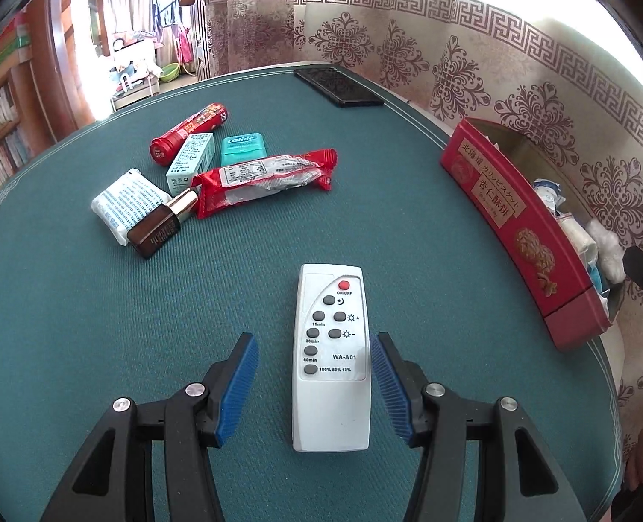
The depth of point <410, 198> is 21.4 cm.
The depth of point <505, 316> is 16.1 cm.
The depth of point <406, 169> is 23.8 cm.
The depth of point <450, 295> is 16.6 cm.
